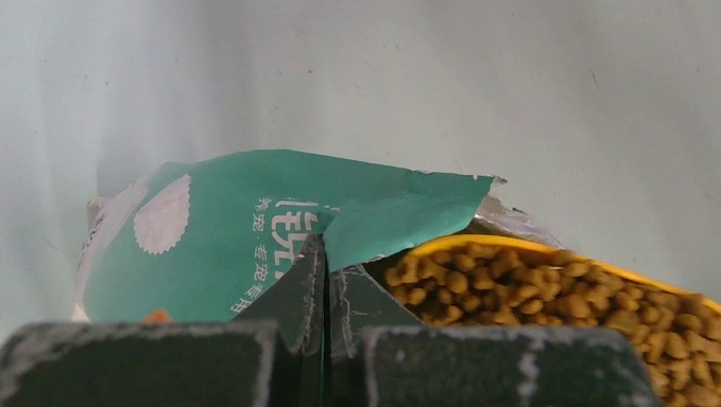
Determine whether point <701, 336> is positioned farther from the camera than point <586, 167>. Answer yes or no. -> no
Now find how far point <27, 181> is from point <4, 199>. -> 2.7 centimeters
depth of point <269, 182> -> 19.1 centimeters
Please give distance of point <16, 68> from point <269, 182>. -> 44.0 centimeters
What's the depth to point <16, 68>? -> 45.5 centimeters
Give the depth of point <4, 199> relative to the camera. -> 43.0 centimeters
